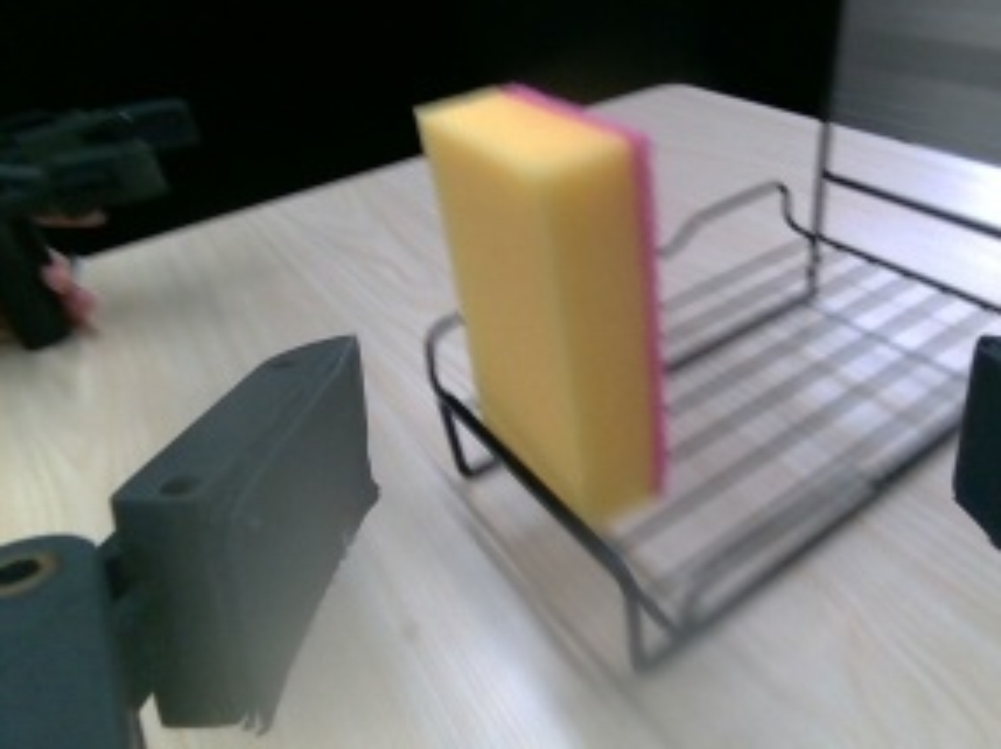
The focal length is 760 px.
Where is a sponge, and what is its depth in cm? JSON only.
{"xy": [540, 169], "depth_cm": 16.2}
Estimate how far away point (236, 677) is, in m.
0.07
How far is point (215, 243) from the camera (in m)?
0.50
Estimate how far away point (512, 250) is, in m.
0.18
